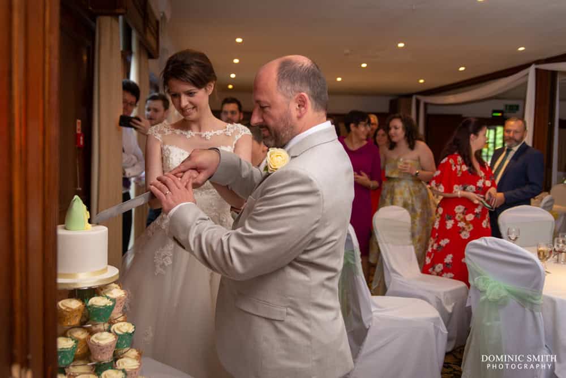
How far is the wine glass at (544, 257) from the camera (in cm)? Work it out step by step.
Edges: (547, 244), (547, 273)
Actual size ≈ 15.9 cm
Size in the image = 273 − 244 = 29 px
Focal length ≈ 520 px
Depth = focal length × actual size / size in the image = 520 × 15.9 / 29 = 285.1 cm
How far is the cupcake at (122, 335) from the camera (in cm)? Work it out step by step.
Edges: (122, 321), (122, 349)
Actual size ≈ 7.1 cm
Size in the image = 349 − 321 = 28 px
Depth = focal length × actual size / size in the image = 520 × 7.1 / 28 = 131.9 cm
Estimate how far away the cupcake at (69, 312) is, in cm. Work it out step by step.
Edges: (70, 298), (70, 327)
Actual size ≈ 6.9 cm
Size in the image = 327 − 298 = 29 px
Depth = focal length × actual size / size in the image = 520 × 6.9 / 29 = 123.7 cm
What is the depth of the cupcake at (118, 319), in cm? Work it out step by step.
Edges: (107, 322), (126, 317)
Actual size ≈ 5.1 cm
Size in the image = √((126 − 107)² + (322 − 317)²) = 20 px
Depth = focal length × actual size / size in the image = 520 × 5.1 / 20 = 132.6 cm
